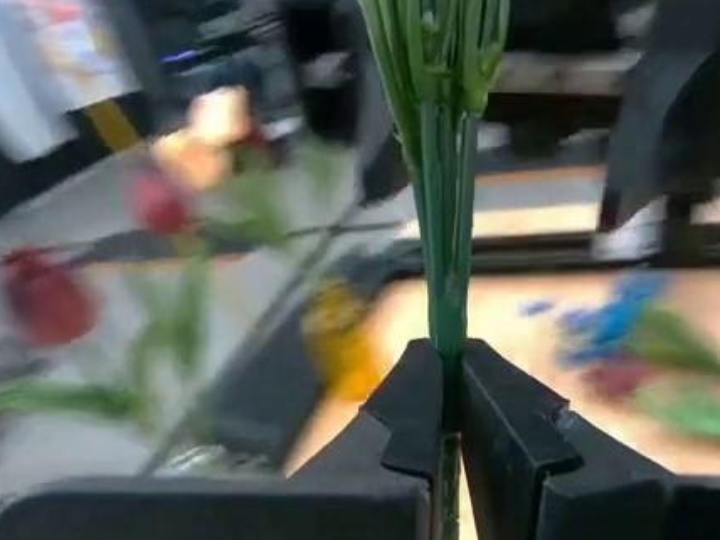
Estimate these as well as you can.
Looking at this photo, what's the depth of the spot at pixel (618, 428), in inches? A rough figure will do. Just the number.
18
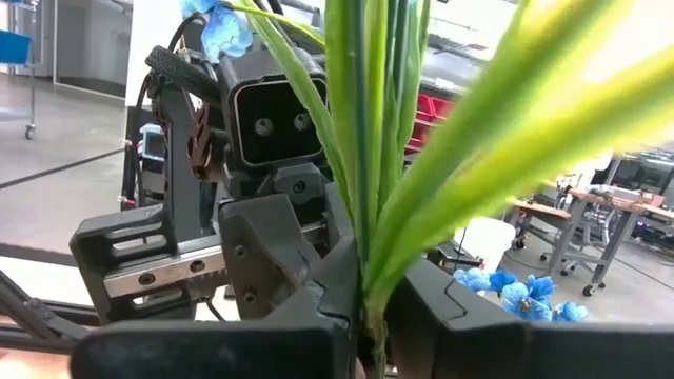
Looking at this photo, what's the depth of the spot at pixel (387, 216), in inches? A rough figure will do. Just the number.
3
